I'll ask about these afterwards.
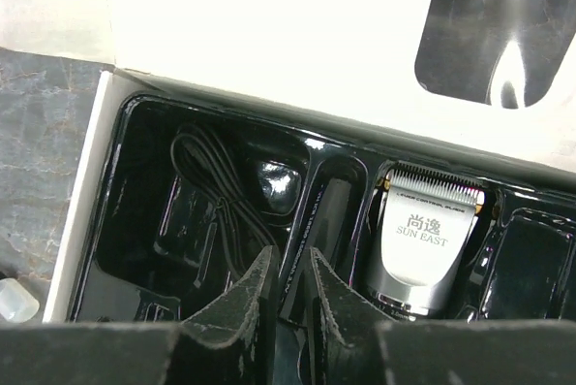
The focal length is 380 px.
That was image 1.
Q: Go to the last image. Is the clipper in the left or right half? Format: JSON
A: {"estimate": "right"}
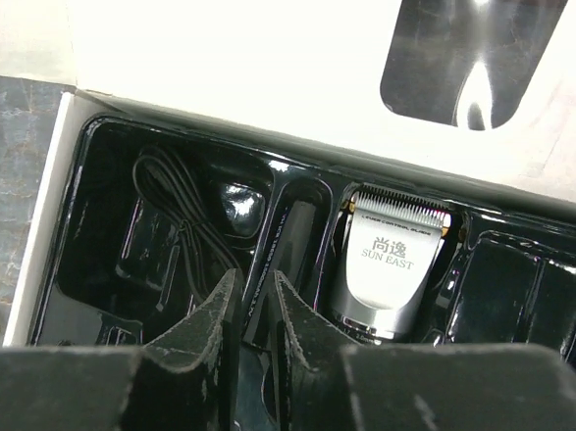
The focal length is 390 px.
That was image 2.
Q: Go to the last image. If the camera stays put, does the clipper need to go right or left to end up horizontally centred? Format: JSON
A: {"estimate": "left"}
